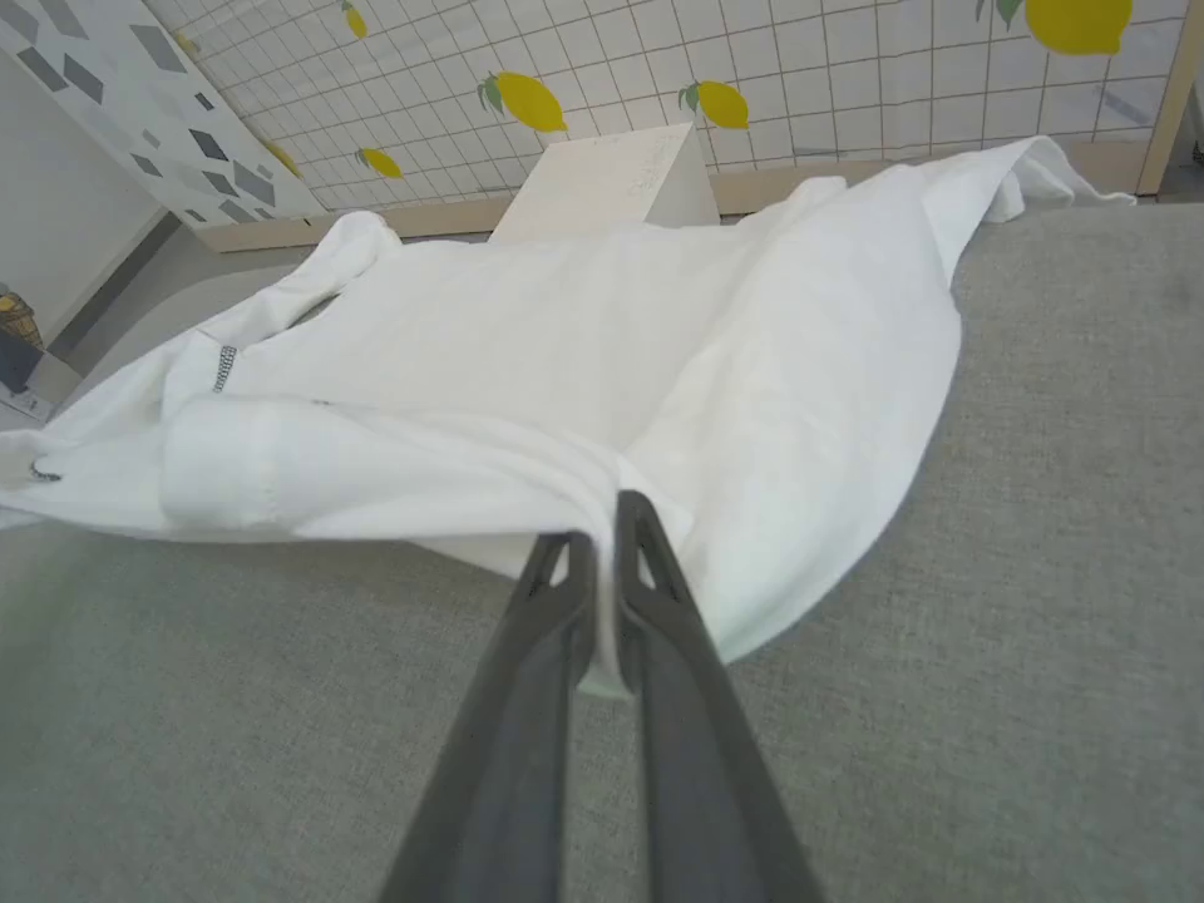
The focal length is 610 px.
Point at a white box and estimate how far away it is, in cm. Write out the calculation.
Position in the image: (612, 182)
Endpoints: (519, 190), (707, 173)
Size in pixels = sqrt((707 - 519)^2 + (190 - 173)^2) = 189 px
Physical size: about 25.1 cm
Depth = focal length * physical size / size in pixels = 610 * 25.1 / 189 = 81.0 cm
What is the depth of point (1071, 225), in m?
0.218
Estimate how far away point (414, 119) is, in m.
0.939
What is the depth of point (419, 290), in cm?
33.2
